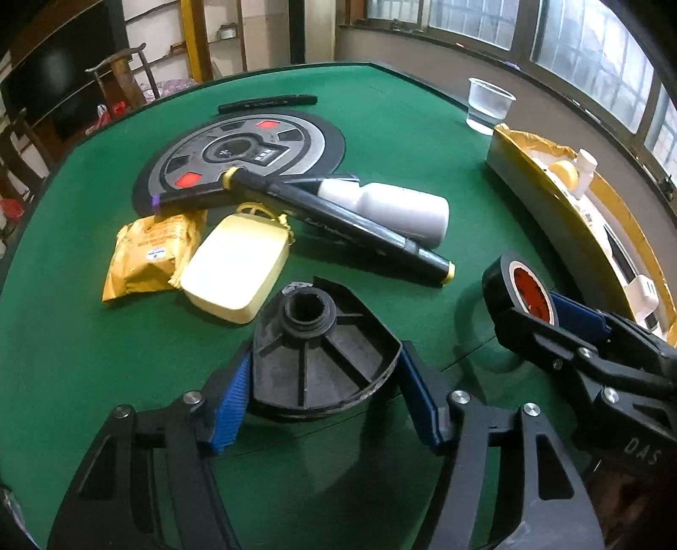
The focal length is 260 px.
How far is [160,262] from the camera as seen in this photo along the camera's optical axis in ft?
0.402

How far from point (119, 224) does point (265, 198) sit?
15.5cm

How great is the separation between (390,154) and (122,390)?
0.933 ft

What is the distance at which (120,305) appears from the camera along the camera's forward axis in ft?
0.432

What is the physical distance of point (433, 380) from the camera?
84 mm

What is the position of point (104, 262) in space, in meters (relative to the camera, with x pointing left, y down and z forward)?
(0.175, -0.013, 0.151)

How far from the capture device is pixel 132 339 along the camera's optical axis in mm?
121

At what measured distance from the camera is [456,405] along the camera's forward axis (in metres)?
0.069

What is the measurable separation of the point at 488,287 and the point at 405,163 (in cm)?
15.2

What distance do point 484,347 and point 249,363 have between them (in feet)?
0.403

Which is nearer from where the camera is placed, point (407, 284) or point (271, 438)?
point (271, 438)

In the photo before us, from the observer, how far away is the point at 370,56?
121.0 centimetres

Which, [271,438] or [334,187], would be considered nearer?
[271,438]

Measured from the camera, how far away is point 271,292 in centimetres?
14.1

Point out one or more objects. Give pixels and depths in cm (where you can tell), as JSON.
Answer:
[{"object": "white bottle", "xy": [394, 207], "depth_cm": 13.9}, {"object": "pale yellow flat case", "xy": [237, 267], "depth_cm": 12.7}, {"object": "black pen", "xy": [267, 103], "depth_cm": 29.6}, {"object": "long black marker", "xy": [339, 220], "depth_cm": 13.4}, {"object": "green table", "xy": [85, 339]}, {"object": "yellow packet", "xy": [148, 254], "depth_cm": 12.3}]

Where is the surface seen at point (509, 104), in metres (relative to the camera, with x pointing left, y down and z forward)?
(-0.265, -0.254, 0.244)

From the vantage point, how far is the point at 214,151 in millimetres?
228

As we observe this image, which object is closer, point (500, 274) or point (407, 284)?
point (500, 274)
